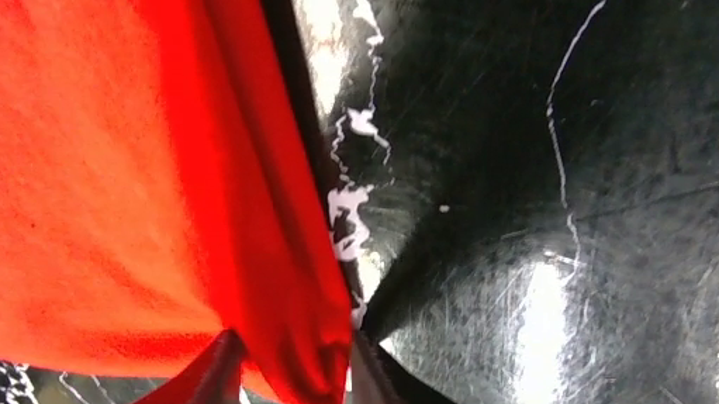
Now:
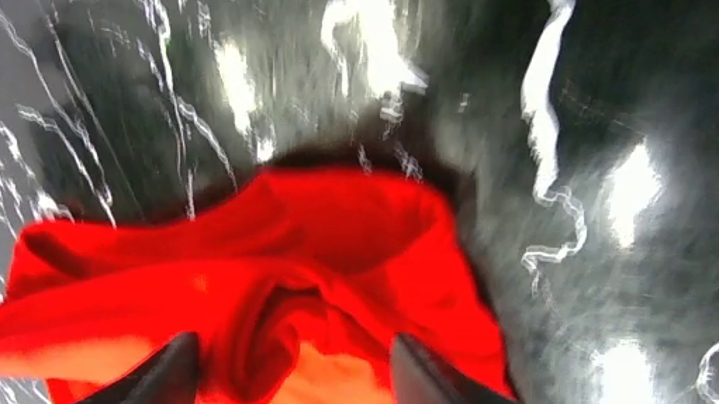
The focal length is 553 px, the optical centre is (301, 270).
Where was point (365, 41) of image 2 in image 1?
out of view
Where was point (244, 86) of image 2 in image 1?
out of view
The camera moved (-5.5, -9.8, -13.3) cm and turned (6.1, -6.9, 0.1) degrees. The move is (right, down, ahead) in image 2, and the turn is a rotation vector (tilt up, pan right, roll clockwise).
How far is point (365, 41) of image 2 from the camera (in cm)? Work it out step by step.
Same point in image 1: out of view, so can't triangulate
Depth ~ 14.9 cm
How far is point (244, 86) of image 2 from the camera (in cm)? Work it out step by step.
Same point in image 1: out of view, so can't triangulate
Depth ~ 17.5 cm
